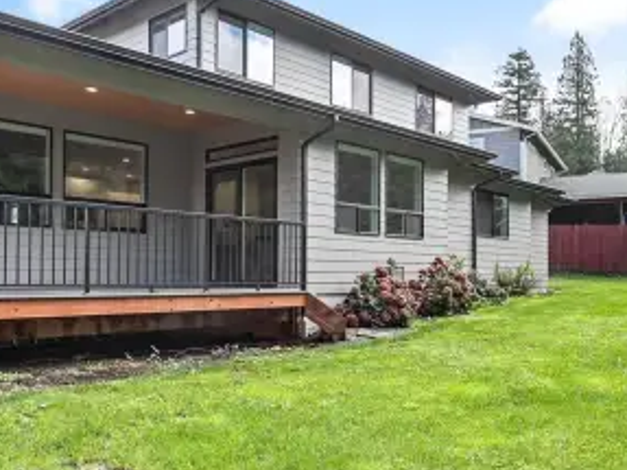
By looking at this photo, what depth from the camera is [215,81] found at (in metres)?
8.63

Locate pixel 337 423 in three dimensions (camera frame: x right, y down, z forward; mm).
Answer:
(164, 1288, 4734)

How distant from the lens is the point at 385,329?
1051 cm

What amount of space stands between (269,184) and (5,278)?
165 inches

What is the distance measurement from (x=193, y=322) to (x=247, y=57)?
16.8 ft

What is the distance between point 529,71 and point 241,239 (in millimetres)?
43571

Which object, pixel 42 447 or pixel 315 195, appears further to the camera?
pixel 315 195

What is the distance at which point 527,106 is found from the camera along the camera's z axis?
4860 cm

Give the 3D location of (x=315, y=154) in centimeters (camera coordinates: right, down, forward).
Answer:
(3, -120, 1046)

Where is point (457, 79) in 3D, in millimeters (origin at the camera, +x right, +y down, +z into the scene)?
(3366, -3613, 16426)

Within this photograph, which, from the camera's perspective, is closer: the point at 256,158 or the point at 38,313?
the point at 38,313

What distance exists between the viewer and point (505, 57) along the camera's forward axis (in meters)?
49.5

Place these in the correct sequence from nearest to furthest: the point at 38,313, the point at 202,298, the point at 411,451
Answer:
the point at 411,451
the point at 38,313
the point at 202,298

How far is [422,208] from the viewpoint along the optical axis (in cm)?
1294

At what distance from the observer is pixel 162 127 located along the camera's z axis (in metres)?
10.9

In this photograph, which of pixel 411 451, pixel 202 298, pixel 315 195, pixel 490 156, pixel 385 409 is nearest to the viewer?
pixel 411 451

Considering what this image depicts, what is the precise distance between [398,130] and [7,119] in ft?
19.4

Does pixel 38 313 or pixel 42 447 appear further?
pixel 38 313

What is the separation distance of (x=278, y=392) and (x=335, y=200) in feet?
18.1

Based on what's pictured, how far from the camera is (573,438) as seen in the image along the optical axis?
14.2ft

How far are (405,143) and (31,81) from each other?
625 cm

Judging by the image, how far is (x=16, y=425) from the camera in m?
4.68

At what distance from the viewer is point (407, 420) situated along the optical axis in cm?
478
